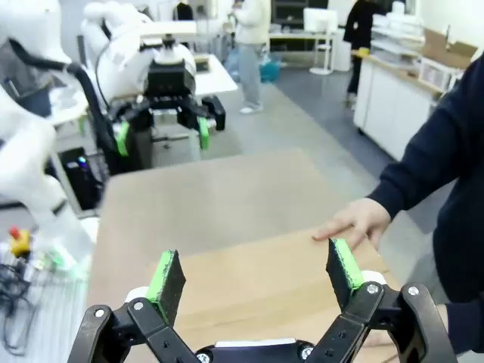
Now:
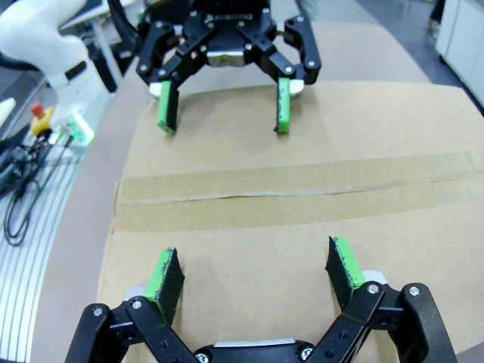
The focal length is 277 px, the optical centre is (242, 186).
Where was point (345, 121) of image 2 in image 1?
[274, 267]
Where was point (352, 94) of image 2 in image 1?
[277, 245]
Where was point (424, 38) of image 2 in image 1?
[343, 113]
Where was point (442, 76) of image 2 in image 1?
[361, 148]
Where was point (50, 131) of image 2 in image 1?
[29, 252]
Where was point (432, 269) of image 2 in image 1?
hidden
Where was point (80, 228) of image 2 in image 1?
hidden
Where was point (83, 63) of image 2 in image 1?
[64, 201]
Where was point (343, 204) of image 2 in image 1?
[278, 319]
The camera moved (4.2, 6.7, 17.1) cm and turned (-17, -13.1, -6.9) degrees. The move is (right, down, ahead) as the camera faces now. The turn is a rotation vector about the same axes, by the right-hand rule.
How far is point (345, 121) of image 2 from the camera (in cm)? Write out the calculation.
Same point in image 1: (274, 267)
Lens distortion: too large to triangulate
Depth by eye ~ 21.8 cm
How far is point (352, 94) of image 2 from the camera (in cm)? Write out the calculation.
Same point in image 1: (277, 245)
Lens distortion: too large to triangulate
Depth by eye ~ 23.8 cm
